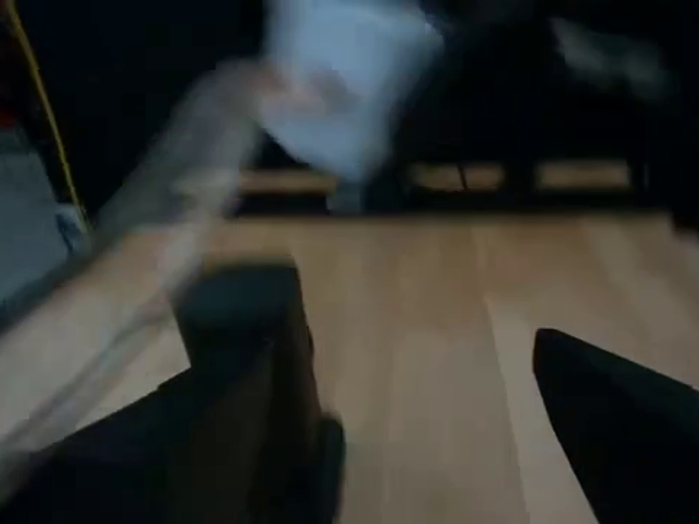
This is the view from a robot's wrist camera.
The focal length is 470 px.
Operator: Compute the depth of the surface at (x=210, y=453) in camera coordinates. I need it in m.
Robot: The depth is 0.071 m.
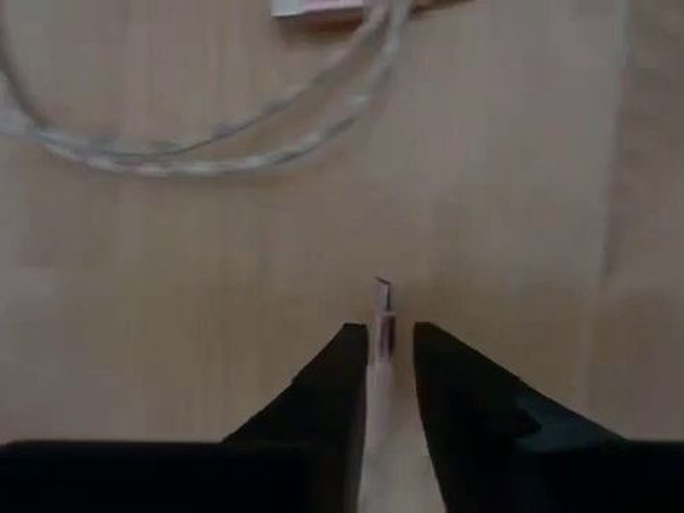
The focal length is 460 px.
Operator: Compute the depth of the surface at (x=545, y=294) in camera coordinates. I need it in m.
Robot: The depth is 0.126 m.
